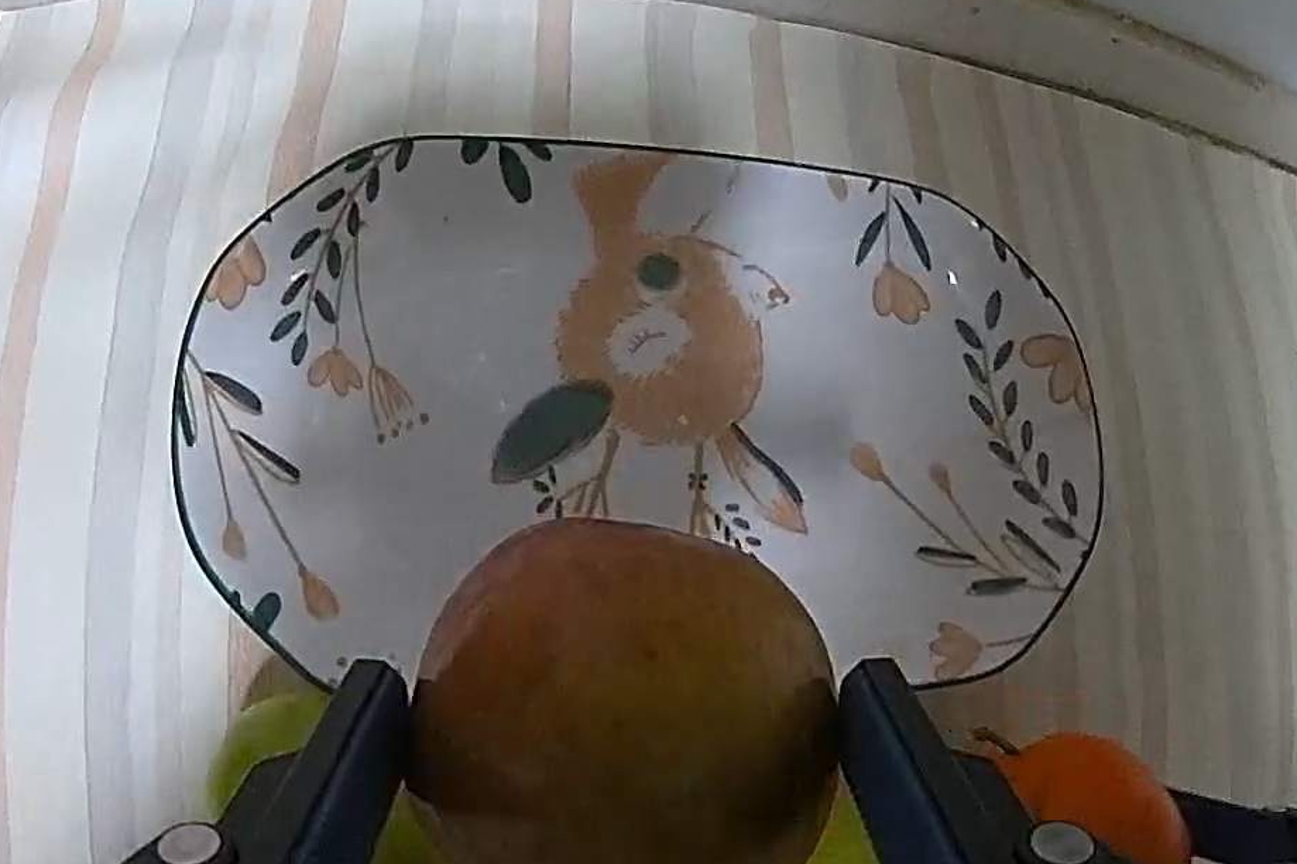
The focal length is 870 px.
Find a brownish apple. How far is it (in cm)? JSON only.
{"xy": [624, 739], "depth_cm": 9.7}
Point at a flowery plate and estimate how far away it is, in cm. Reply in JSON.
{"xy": [452, 345], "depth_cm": 24.0}
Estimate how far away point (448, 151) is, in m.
0.233
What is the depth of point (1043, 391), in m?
0.264
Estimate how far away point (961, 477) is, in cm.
26.2
